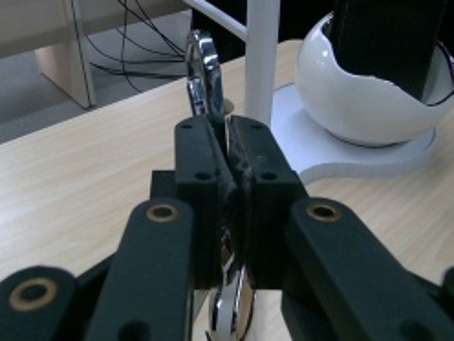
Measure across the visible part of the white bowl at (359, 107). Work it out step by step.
Actual size ≈ 12.2 cm
Edge pixels: (297, 67), (448, 108)
Size in the image = √((448 − 297)² + (108 − 67)²) = 156 px
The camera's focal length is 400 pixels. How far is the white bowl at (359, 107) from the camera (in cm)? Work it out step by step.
Distance = focal length × actual size / size in the image = 400 × 12.2 / 156 = 31.3 cm
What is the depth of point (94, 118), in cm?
44.7
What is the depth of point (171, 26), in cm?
238.7
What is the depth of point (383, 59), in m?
0.340
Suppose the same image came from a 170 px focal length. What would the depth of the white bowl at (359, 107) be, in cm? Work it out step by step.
Distance = focal length × actual size / size in the image = 170 × 12.2 / 156 = 13.3 cm
